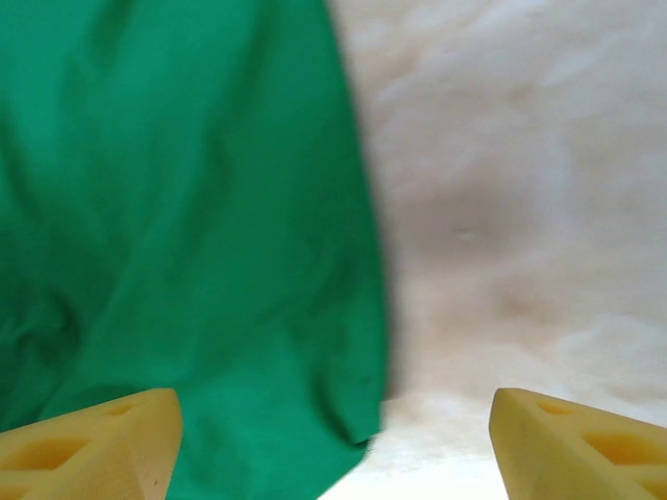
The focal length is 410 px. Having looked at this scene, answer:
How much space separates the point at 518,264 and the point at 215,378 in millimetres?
142

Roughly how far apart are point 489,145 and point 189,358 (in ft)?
0.54

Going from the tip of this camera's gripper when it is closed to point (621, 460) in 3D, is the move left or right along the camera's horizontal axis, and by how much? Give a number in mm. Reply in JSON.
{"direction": "right", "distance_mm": 50}

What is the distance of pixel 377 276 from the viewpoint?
17.4 cm

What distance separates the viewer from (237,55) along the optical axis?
197 millimetres

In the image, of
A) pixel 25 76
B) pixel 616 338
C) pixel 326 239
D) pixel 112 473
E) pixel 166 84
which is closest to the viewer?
pixel 112 473

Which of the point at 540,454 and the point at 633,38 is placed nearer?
the point at 540,454

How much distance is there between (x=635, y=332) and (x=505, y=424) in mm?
87

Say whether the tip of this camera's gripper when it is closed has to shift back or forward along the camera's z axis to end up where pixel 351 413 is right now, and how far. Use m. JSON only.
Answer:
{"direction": "forward", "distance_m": 0.077}

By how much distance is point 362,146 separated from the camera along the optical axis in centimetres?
18.1

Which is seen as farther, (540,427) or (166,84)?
(166,84)

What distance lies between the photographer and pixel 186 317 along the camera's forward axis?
0.20m

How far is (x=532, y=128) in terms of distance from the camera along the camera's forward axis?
15.6cm

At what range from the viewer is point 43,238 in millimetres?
236

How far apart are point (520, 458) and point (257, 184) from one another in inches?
5.95

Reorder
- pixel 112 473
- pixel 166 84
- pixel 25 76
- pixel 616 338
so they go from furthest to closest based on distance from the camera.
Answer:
pixel 25 76 > pixel 166 84 > pixel 616 338 > pixel 112 473

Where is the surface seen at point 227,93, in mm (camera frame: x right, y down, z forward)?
(-51, -78, 197)

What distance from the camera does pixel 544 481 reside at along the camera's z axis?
0.236ft

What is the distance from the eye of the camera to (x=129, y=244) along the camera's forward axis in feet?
0.71

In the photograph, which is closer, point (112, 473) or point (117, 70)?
point (112, 473)

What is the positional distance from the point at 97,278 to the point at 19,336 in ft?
0.22

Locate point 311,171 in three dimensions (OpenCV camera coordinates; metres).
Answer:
(-0.010, -0.037, 0.185)

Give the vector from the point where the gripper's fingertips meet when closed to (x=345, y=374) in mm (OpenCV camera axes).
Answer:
(4, 15, 78)

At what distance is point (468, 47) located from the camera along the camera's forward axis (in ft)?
0.55

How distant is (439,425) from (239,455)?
0.09 m

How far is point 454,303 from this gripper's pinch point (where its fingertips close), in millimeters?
86

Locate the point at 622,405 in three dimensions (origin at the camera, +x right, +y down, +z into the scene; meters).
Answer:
(0.101, 0.053, 0.141)
